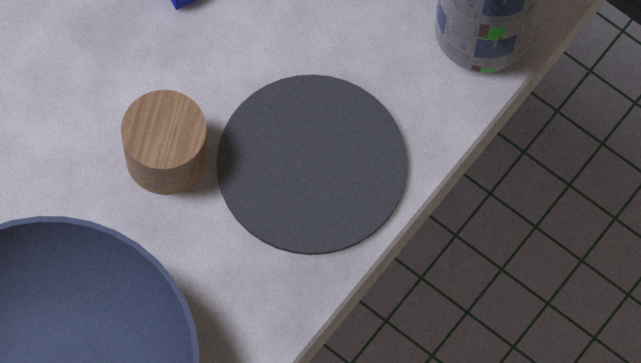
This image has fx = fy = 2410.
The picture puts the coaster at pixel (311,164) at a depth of 1.3 meters.
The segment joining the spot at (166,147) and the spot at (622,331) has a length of 1.0 meters.
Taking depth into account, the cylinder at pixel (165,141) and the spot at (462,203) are 1.0 meters apart.
